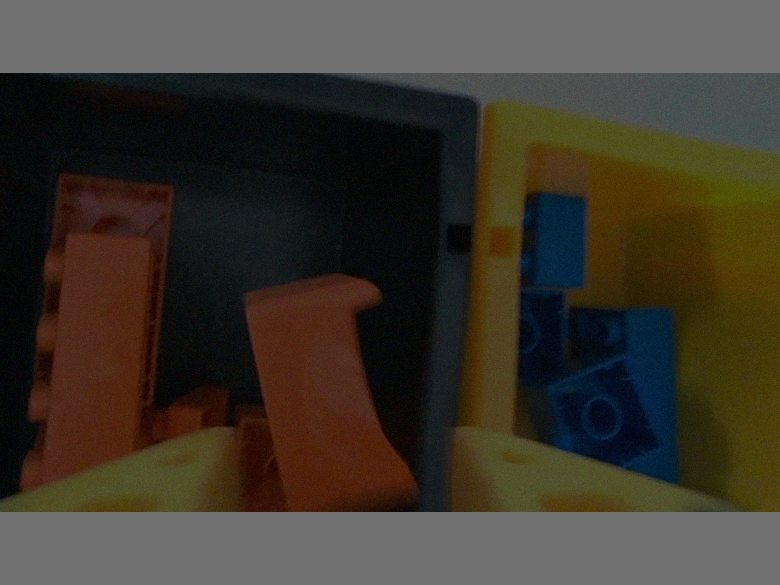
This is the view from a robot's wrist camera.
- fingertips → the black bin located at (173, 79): 8.2 centimeters
